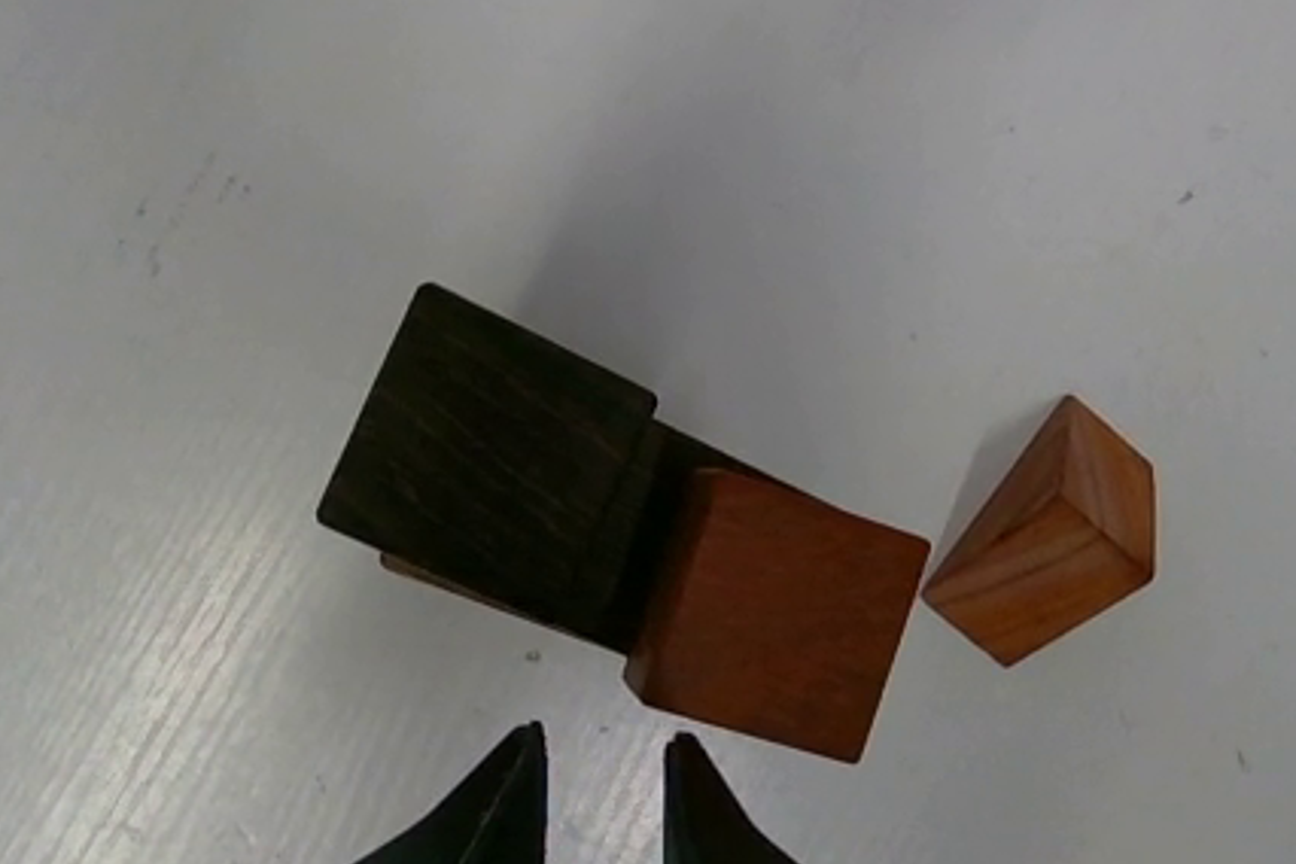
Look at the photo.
the reddish cube - width: 3.1 centimetres
the dark block distance from viewpoint: 13.5 centimetres
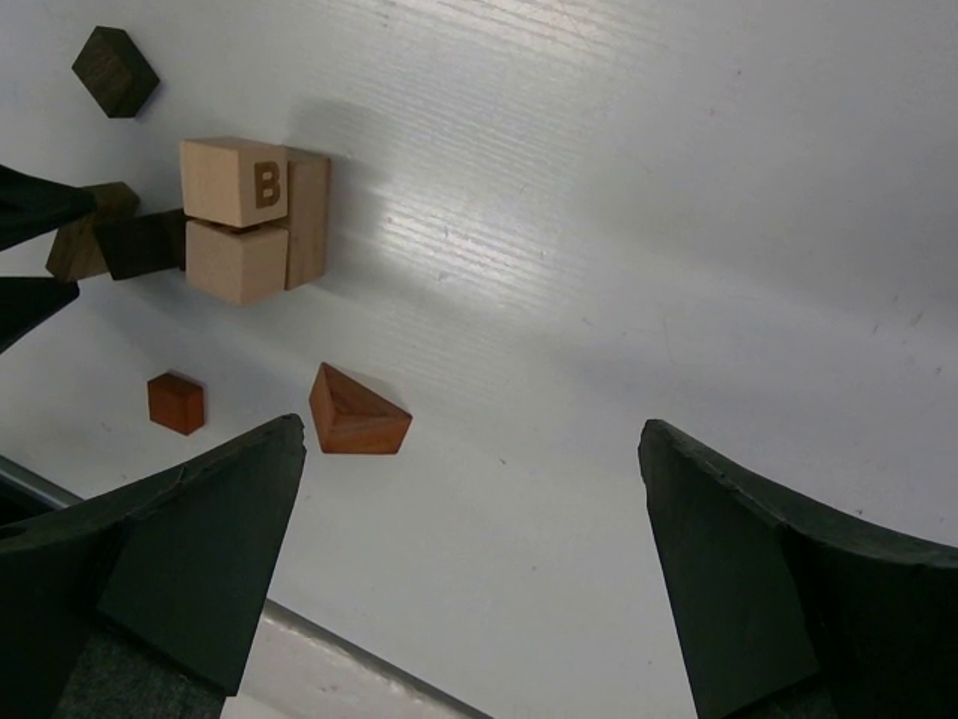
the dark cube - width: 3.3 centimetres
the dark cube distance from viewpoint: 28.0 centimetres
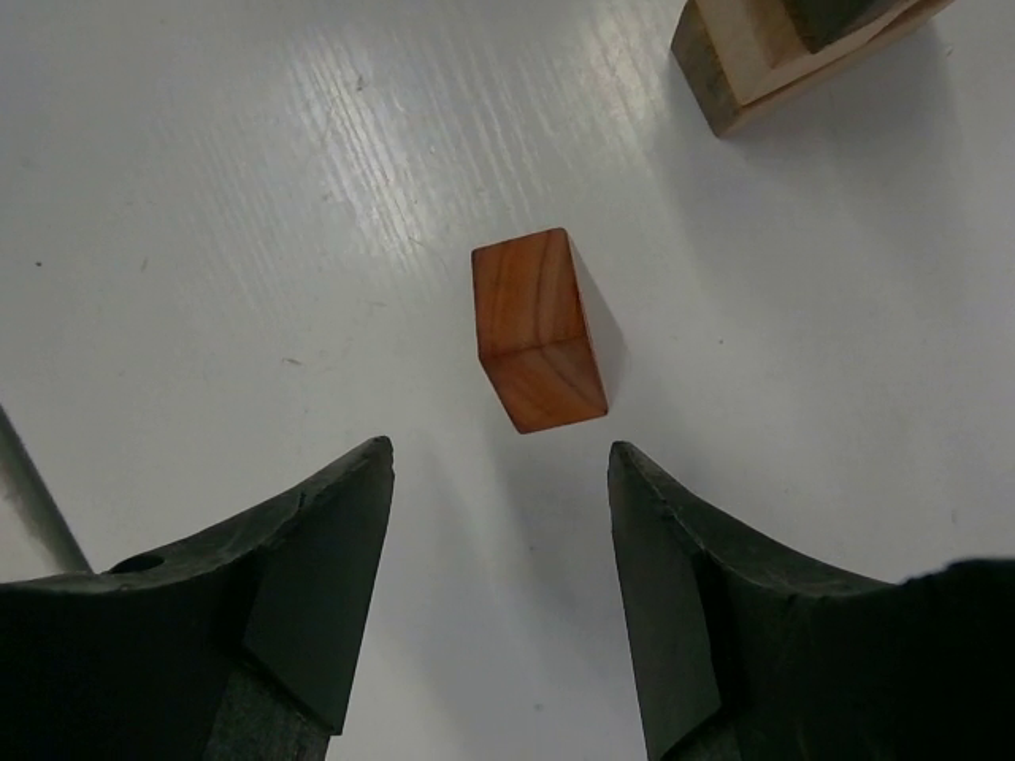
the loose reddish block - width: 3.0 centimetres
the loose reddish block distance from viewpoint: 16.5 centimetres
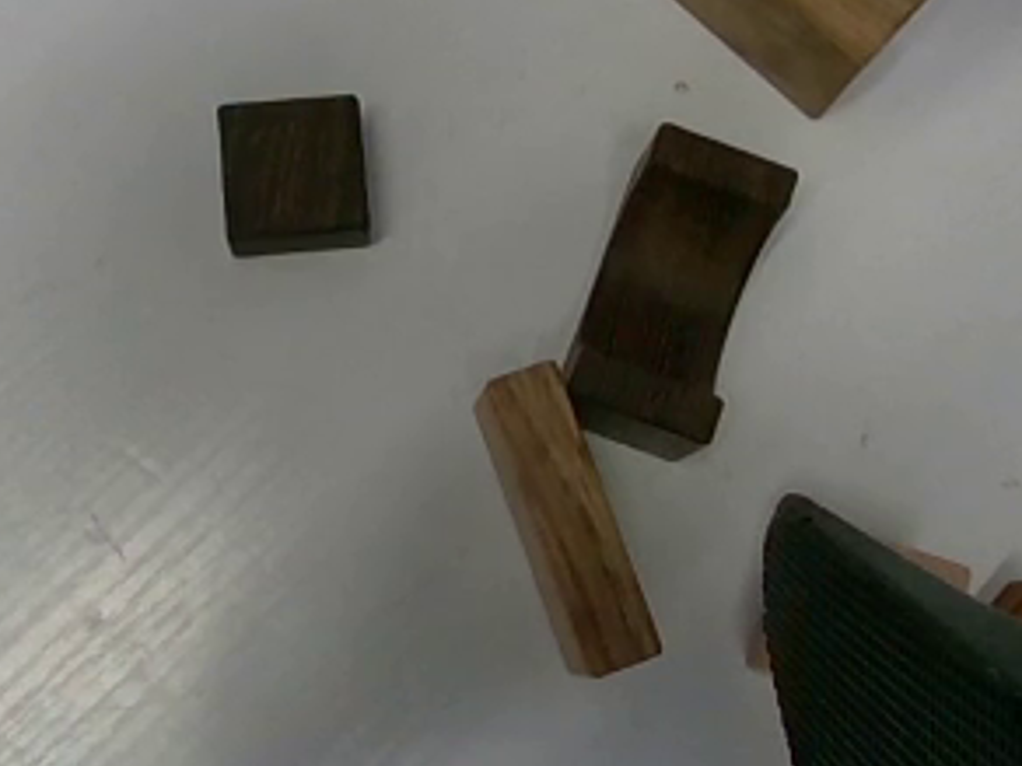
the tan bar - width: 2.0 centimetres
the dark arch distance from viewpoint: 28.6 centimetres
